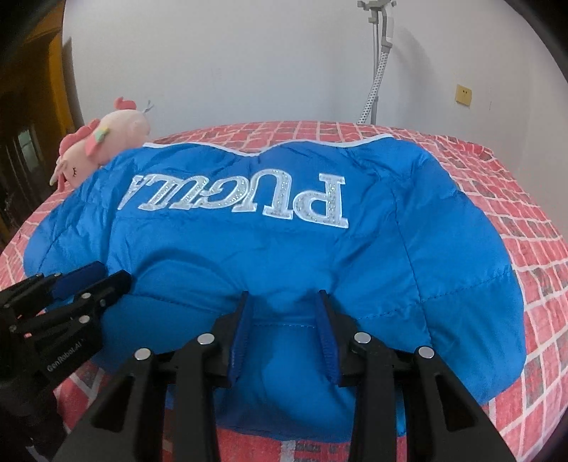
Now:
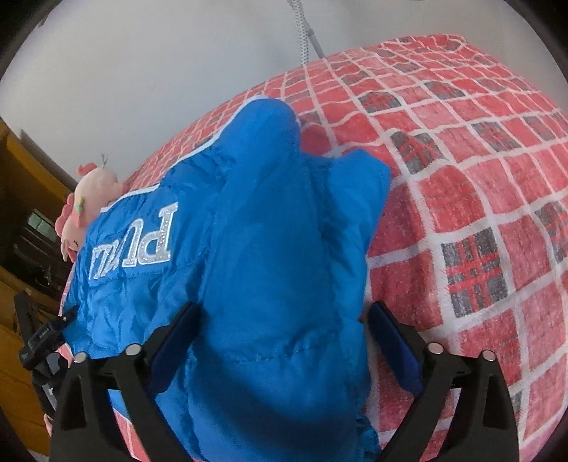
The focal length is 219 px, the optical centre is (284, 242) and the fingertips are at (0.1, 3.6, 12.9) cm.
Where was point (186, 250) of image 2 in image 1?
[371, 224]
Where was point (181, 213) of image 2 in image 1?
[348, 188]
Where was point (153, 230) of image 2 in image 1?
[315, 190]
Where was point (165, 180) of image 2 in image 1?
[302, 152]
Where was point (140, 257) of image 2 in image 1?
[302, 212]
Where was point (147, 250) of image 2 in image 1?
[311, 207]
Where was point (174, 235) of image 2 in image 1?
[346, 205]
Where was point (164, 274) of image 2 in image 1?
[343, 239]
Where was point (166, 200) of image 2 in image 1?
[319, 169]
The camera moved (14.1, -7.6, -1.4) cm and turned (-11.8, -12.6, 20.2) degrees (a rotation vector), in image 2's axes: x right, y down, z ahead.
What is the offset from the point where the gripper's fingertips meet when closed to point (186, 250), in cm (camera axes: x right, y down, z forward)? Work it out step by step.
Same point in image 1: (371, 224)
Lens distortion: small
With the camera's turn undone = (371, 224) rotated by (11.8, 12.6, -20.2) degrees = (416, 128)
Parallax in x = 416 - 186 = 230 px
Pixels from centre = 416 - 284 = 132 px
Depth = (focal length × move right - pixels from centre × move ahead) / parallax = (219 × 14.1 - 132 × (-1.4)) / 230 = (3087.9 - (-184.8)) / 230 = 3272.7 / 230 = 14.2 cm
Right of the camera ≈ -6.9 cm
Down from the camera ≈ 0.6 cm
Offset = (right, down, depth) - fingertips = (-6.9, 0.6, 14.2) - (0.1, 3.6, 12.9) = (-7.0, -3.0, 1.3) cm
Is that point where the fingertips would close? no
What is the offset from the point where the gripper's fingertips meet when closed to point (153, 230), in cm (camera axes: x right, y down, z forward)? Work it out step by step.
Same point in image 1: (315, 190)
Lens distortion: too large to triangulate
Depth by eye ≈ 15.8 cm
Right of the camera ≈ -10.8 cm
Down from the camera ≈ -1.0 cm
Offset = (right, down, depth) - fingertips = (-10.8, -1.0, 15.8) - (0.1, 3.6, 12.9) = (-10.9, -4.6, 2.9) cm
Is that point where the fingertips would close? no
